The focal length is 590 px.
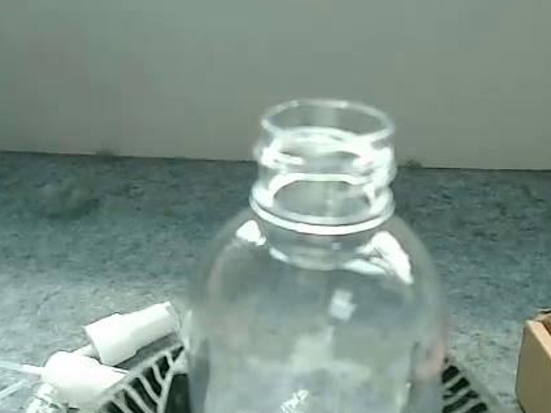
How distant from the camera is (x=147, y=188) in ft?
1.437

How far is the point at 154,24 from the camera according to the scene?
1.415 feet

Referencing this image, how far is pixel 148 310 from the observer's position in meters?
0.287

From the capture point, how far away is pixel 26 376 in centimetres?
27.6

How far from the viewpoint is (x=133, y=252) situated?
36.5cm

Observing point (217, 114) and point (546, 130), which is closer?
point (546, 130)

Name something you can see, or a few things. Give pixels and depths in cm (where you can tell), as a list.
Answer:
- upright clear bottle (310, 320)
- pale wall (222, 32): 42.4 cm

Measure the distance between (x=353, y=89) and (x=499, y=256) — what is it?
0.158 m

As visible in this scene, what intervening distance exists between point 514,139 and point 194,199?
227 mm

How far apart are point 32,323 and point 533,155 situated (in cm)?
34.4

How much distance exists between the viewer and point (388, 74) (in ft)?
1.361

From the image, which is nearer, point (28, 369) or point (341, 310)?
point (341, 310)

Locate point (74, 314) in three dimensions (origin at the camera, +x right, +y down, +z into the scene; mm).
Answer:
(-109, 58, 315)

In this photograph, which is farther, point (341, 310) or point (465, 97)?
point (465, 97)

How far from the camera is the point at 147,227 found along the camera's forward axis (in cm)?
38.9

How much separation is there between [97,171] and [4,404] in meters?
0.239

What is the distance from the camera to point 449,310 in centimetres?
30.1

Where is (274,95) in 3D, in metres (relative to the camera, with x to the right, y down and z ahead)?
(-0.001, -0.081, 0.439)
